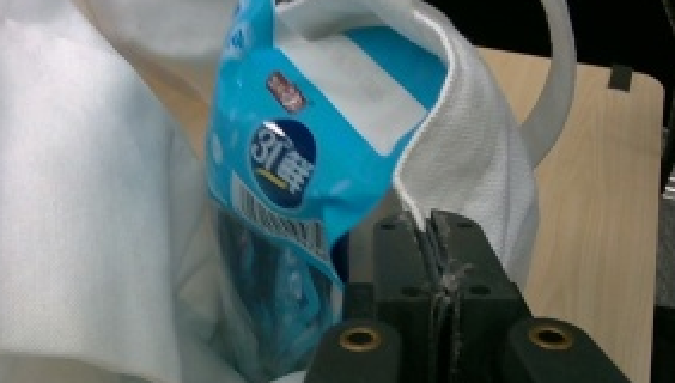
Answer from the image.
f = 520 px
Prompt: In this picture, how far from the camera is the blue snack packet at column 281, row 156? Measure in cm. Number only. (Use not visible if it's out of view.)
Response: 18.2

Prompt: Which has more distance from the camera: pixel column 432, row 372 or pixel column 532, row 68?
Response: pixel column 532, row 68

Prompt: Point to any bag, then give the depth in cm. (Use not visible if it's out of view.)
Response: column 472, row 156, 13.6cm

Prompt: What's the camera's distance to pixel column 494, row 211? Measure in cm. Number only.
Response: 13.9

